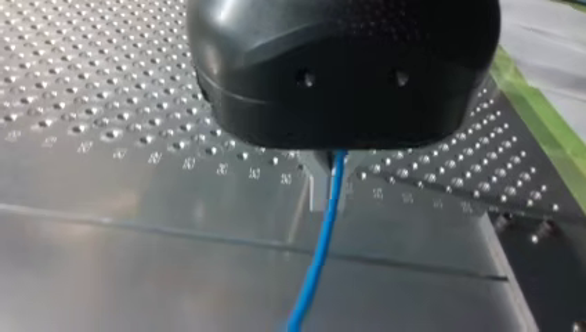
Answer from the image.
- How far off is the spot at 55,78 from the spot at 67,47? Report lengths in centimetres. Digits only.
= 4.6
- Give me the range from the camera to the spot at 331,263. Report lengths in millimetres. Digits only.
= 220
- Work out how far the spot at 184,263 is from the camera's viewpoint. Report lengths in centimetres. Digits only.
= 20.2
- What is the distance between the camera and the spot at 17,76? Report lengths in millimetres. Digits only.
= 285
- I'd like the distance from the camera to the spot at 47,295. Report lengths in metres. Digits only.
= 0.177
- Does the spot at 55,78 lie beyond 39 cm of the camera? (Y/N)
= N
